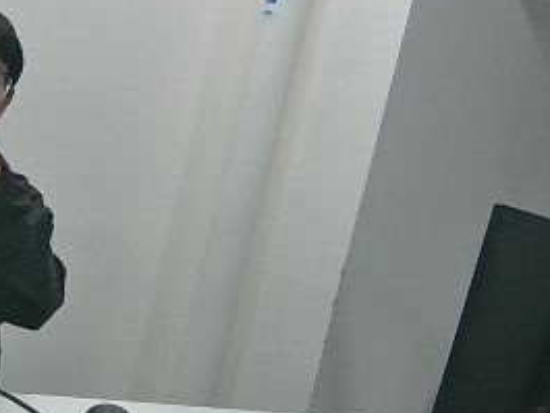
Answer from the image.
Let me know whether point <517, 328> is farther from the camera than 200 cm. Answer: no
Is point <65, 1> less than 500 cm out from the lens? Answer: yes
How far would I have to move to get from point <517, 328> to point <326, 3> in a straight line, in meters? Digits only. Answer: 1.840
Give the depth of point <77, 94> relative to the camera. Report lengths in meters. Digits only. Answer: 2.845
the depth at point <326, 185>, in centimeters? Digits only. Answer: 269.6
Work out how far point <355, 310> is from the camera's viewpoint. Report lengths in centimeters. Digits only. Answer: 265.4
